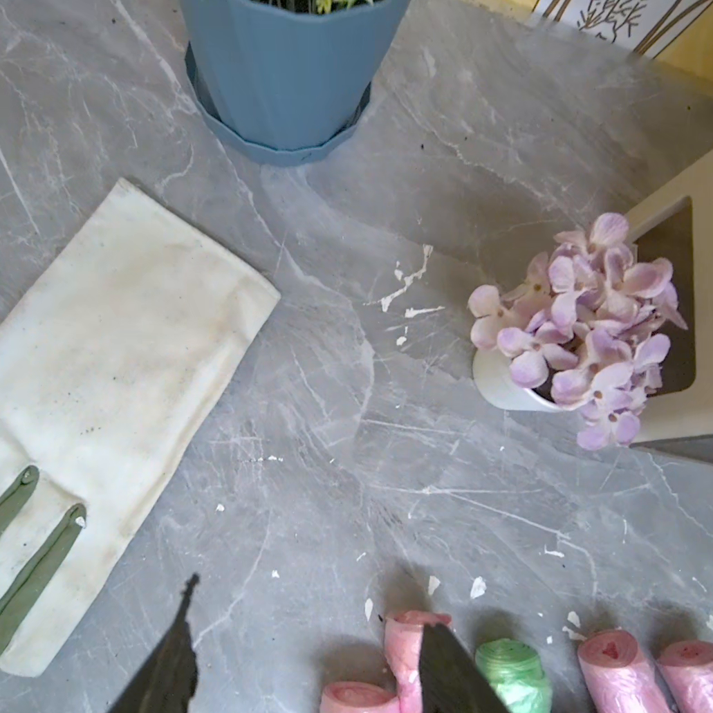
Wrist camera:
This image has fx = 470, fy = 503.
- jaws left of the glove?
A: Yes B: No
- B
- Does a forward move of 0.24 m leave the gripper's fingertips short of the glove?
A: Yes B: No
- B
